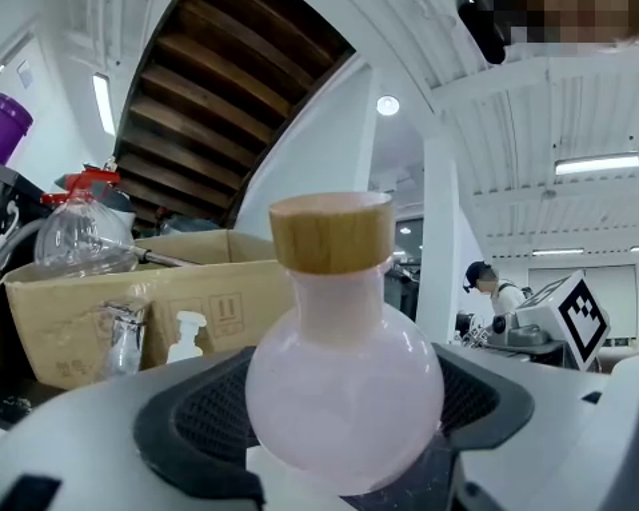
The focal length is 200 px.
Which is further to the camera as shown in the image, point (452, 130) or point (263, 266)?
point (452, 130)

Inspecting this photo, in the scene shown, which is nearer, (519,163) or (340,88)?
(340,88)

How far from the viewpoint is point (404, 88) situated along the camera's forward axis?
1194 millimetres

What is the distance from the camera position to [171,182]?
1.754m

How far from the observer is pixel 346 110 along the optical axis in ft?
3.873

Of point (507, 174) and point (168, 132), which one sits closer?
point (168, 132)

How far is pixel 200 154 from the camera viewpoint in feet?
5.517

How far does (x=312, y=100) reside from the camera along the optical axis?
1676 mm

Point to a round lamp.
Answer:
(388, 107)

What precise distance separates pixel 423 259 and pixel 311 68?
1.775 m

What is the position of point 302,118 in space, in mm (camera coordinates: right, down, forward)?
(-199, -1379, 1787)

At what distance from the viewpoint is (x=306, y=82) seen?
1302 millimetres

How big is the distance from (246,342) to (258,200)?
1803 millimetres

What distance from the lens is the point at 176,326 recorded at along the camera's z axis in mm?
264

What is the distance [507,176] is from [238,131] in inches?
131.32

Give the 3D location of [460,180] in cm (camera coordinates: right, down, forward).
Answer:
(177.5, -94.8, 208.9)

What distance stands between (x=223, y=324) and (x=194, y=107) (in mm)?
1850

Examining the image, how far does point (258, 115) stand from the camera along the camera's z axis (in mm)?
1521

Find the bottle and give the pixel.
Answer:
(339, 398)
